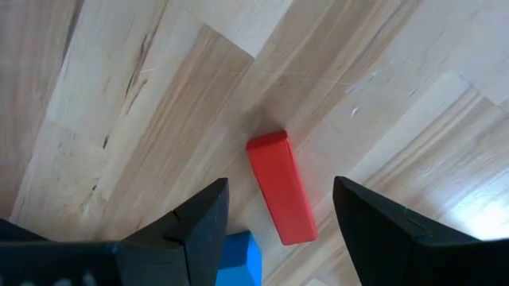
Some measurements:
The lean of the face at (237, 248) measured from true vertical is 2 degrees.
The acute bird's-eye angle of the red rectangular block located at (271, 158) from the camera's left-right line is 71 degrees.
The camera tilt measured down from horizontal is 65 degrees.
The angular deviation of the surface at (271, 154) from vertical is 87 degrees.
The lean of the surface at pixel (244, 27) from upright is 90 degrees.
